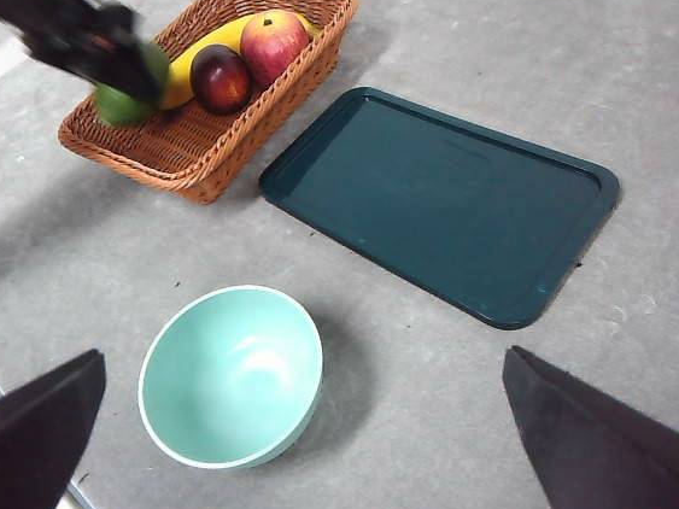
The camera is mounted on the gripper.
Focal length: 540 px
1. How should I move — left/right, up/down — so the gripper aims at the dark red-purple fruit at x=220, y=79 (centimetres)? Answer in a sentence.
Jog 8.1 centimetres to the left and 2.2 centimetres up.
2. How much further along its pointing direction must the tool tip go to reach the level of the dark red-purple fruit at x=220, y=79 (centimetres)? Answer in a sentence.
That'd be 43.9 centimetres.
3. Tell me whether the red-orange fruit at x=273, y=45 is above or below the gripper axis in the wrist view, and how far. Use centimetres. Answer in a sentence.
Shift 5.3 centimetres up to line up.
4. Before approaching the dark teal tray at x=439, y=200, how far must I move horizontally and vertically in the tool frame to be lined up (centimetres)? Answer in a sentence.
To line the gripper up with the dark teal tray at x=439, y=200 in its own frame, it should move 11.1 centimetres to the right and 6.4 centimetres down.
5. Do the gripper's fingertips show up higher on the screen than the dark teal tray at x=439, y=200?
No.
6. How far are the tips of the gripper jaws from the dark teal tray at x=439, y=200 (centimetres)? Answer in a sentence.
The dark teal tray at x=439, y=200 is 34.7 centimetres away.
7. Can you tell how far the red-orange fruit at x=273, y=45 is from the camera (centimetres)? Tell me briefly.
51.8 centimetres.
